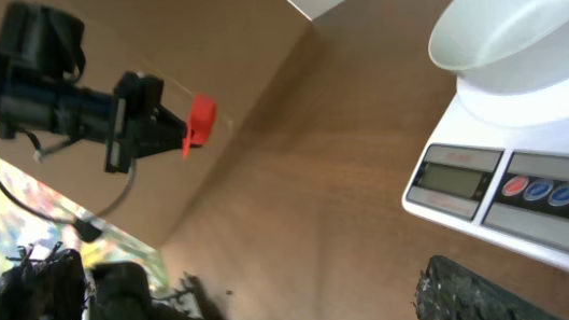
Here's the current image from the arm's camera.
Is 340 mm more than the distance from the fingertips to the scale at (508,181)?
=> yes
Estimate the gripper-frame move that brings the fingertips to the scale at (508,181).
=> right 167 mm; down 49 mm; forward 129 mm
